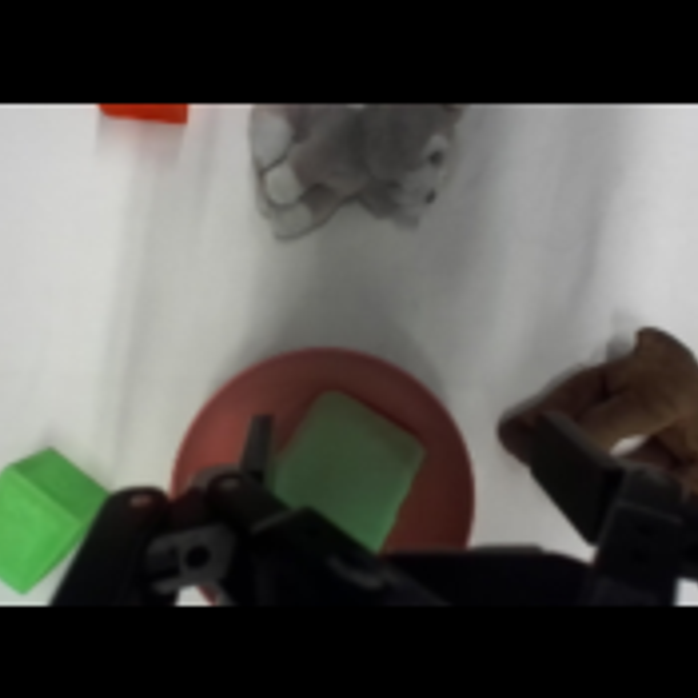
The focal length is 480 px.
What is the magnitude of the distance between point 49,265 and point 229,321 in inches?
5.04

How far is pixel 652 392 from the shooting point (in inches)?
11.99

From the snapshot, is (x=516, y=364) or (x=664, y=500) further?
(x=516, y=364)

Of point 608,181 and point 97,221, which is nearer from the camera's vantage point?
point 97,221

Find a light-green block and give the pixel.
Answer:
[349, 468]

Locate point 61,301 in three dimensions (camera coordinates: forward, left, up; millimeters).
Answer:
(321, 197, 33)

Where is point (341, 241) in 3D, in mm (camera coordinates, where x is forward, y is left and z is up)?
(336, 6, 75)

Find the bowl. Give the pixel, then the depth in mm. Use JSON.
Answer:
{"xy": [440, 456], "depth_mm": 294}

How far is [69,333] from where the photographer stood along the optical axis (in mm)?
321

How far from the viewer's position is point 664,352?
306mm

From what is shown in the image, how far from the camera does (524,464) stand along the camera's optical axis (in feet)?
1.142

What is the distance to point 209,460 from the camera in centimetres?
29.0

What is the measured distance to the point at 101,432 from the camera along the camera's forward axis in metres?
0.323

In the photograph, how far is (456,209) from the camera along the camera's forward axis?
1.125ft

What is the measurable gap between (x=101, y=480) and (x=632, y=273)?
1.308 ft

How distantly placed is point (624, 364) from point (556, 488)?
0.700 ft

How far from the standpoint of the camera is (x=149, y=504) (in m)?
0.097

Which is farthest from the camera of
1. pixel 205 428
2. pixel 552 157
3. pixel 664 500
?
pixel 552 157

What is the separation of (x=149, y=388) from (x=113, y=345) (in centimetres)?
3.9
